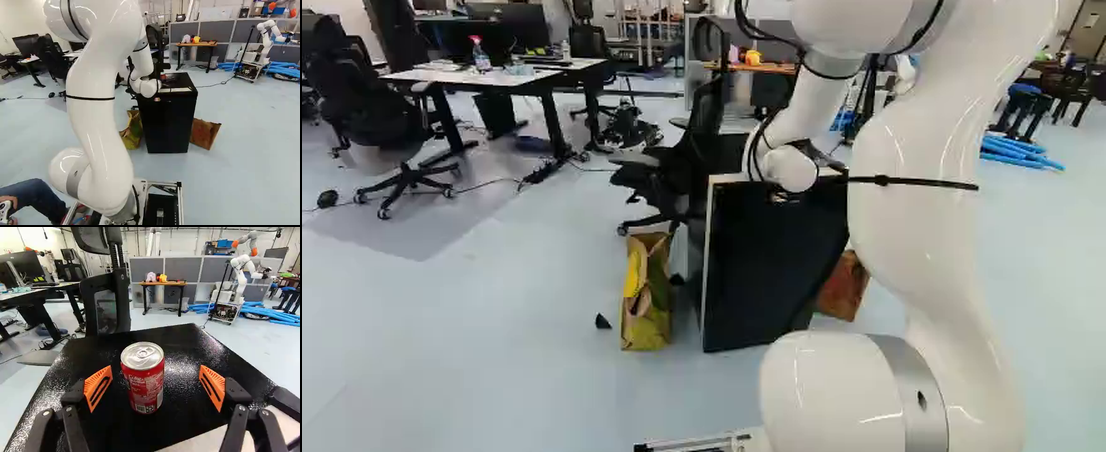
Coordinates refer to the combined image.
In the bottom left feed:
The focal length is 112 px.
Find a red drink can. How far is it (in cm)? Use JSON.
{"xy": [144, 384], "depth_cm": 13.5}
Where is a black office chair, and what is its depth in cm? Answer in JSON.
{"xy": [108, 297], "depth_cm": 51.8}
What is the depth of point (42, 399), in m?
0.199
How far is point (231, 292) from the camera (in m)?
2.099
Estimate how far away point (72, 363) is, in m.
0.276
